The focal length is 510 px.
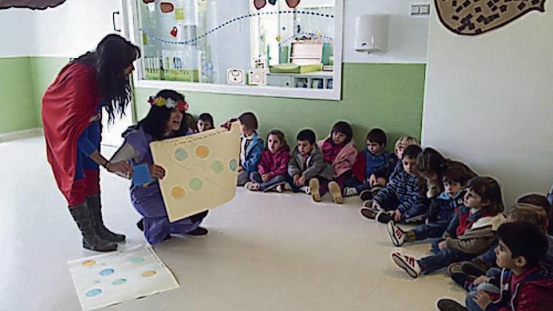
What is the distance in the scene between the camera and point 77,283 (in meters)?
2.59

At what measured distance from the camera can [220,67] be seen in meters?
5.04

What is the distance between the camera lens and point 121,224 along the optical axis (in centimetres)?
343

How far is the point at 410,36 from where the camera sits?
3846mm

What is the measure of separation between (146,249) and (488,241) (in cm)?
190

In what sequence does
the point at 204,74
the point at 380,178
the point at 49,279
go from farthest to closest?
the point at 204,74, the point at 380,178, the point at 49,279

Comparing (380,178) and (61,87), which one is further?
(380,178)

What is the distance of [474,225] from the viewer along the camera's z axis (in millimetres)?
2629

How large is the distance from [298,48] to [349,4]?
75 cm

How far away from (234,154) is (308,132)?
121 centimetres

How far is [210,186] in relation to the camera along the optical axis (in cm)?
301

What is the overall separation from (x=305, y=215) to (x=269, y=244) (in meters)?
0.56

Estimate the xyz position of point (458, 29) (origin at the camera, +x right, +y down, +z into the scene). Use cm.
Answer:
(120, -83, 332)

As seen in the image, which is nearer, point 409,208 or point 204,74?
point 409,208

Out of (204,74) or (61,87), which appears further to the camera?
(204,74)

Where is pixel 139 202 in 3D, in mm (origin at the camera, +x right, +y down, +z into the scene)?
(-805, 276, 2967)

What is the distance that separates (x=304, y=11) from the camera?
4387mm

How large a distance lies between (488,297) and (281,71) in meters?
2.97

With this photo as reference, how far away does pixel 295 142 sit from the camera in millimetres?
4559

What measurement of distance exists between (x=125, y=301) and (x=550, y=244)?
6.79 feet

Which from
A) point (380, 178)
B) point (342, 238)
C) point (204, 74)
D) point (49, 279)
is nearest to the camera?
point (49, 279)

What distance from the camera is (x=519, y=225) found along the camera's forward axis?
2.04 metres

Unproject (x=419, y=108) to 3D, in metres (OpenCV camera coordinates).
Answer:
(1.10, -0.36, 3.91)
